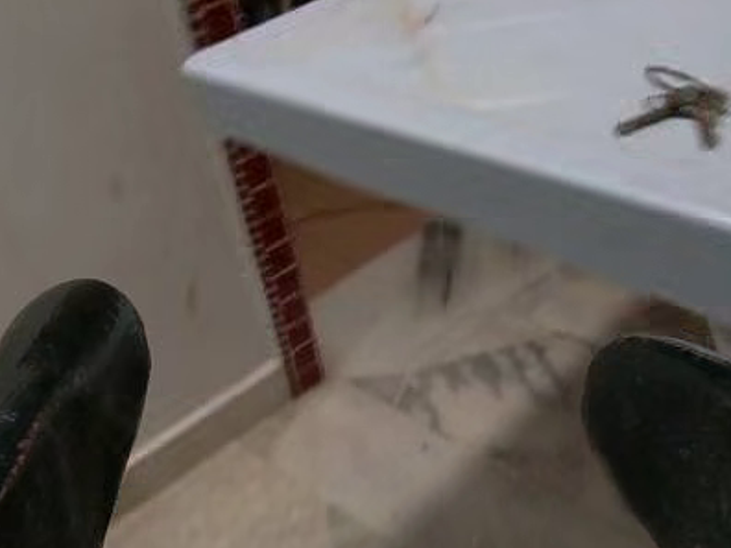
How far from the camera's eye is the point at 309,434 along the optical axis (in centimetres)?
116.0

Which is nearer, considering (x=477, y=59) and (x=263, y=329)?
(x=477, y=59)

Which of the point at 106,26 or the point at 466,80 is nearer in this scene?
the point at 466,80

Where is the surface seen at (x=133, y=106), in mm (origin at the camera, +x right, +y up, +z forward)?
(-282, 202, 898)

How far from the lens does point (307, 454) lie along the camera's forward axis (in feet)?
3.696

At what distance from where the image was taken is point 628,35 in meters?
0.416

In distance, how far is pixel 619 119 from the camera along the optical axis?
1.110ft

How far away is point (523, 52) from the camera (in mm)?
421

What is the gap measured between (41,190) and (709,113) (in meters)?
0.746

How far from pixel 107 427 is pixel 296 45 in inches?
17.27

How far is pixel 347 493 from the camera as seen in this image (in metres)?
1.061

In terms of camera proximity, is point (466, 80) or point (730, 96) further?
point (466, 80)

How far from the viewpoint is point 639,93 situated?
35.7 cm

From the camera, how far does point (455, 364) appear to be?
1.241m

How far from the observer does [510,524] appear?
0.986m

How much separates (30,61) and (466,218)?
2.154 ft

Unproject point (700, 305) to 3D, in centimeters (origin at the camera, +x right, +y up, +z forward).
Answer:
(12.5, -1.2, 28.6)

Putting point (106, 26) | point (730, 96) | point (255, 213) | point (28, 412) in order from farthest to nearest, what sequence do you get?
point (255, 213), point (106, 26), point (730, 96), point (28, 412)

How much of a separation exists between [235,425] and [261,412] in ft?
0.159

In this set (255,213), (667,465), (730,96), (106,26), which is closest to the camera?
(667,465)

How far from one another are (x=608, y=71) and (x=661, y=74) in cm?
2.6

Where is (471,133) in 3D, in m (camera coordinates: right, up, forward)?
(0.048, 0.064, 0.350)

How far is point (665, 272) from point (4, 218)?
2.511 ft
